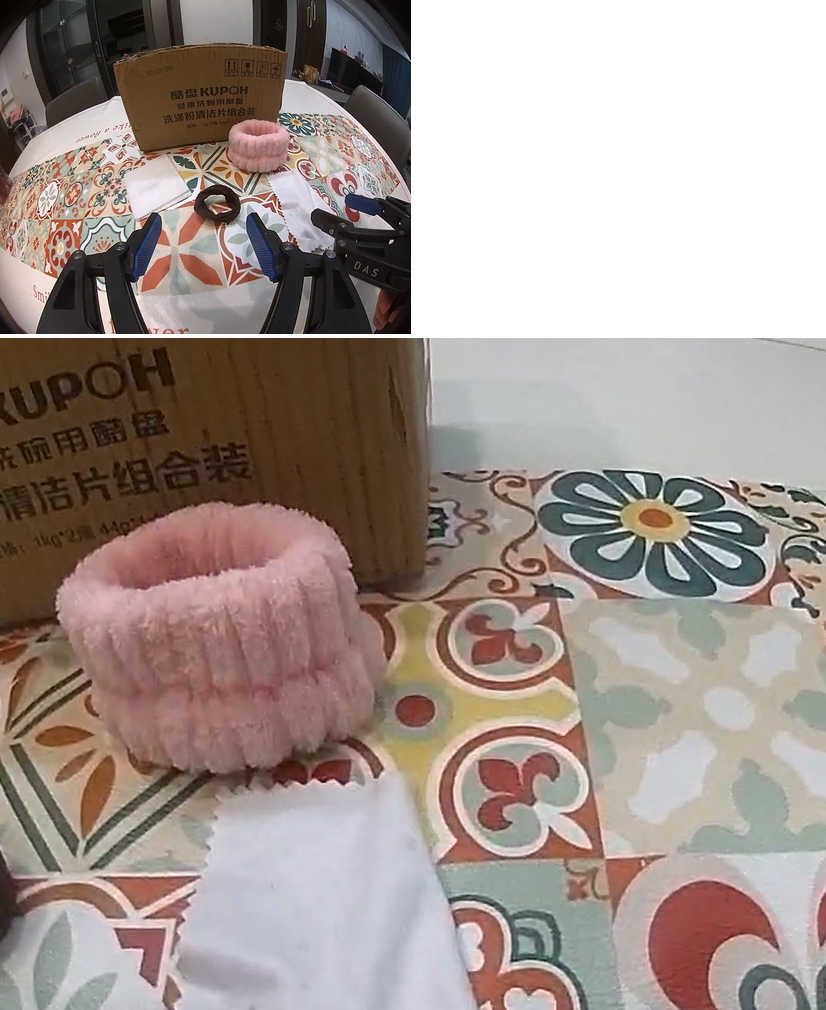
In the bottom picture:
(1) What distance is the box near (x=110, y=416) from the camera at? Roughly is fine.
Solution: about 7 inches
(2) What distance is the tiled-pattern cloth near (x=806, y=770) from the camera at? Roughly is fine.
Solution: about 7 inches
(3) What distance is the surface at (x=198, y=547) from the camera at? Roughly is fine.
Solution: about 7 inches
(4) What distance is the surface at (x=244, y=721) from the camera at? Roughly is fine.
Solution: about 7 inches
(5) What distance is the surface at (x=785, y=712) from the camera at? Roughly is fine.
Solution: about 8 inches
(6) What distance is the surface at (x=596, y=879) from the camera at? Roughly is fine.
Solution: about 6 inches
